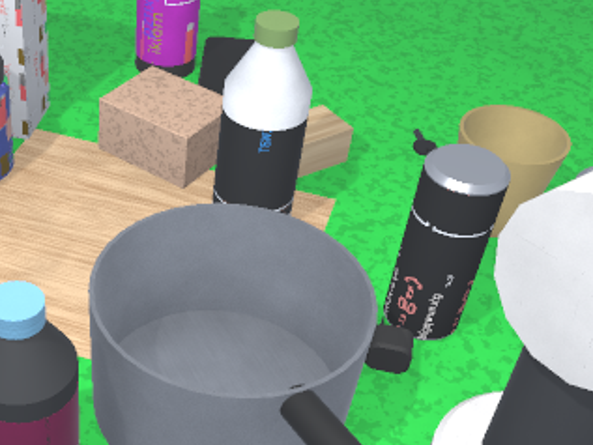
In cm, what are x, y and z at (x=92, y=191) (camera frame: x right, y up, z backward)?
(-16.6, 2.7, -79.0)

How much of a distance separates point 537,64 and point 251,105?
1.469 feet

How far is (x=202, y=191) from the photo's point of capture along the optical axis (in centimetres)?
80.9

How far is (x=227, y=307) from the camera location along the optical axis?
69.2cm

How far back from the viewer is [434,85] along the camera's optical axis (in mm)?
992

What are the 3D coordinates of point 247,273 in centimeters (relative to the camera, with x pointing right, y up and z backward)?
(-3.3, -3.5, -67.3)

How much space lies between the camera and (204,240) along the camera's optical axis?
0.653 metres

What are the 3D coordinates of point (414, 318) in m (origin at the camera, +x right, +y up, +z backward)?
(0.080, -0.067, -0.690)

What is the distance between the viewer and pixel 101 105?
81.1cm

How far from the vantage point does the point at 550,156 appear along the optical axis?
806mm

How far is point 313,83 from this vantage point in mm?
969

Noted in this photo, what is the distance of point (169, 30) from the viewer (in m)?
0.911

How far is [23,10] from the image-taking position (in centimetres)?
76.7
